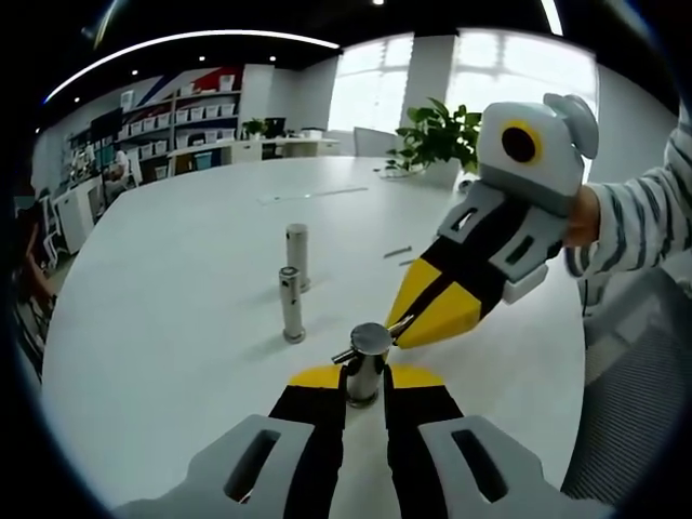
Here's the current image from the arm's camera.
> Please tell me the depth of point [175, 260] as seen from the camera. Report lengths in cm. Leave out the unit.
22.6
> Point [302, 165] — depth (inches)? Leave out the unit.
32.3
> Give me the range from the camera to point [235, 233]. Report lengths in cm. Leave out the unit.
30.4
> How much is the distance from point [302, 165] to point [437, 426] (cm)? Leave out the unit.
91.9
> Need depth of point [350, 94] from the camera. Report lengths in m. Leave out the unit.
3.177
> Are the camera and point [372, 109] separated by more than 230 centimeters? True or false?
true
